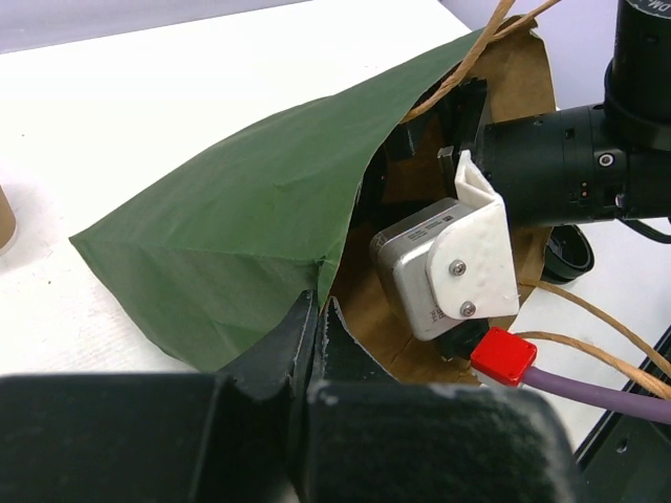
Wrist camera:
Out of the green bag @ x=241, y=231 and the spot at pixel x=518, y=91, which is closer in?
the green bag @ x=241, y=231
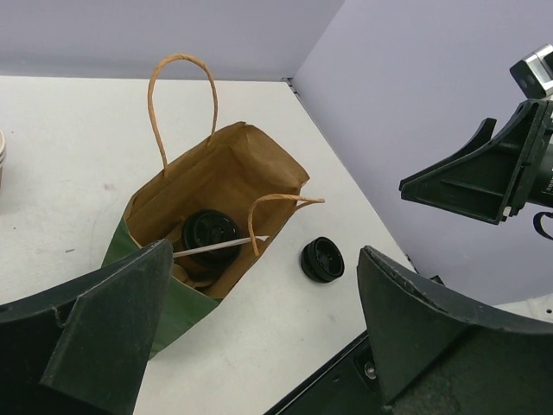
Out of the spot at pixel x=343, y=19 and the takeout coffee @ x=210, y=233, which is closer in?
the takeout coffee @ x=210, y=233
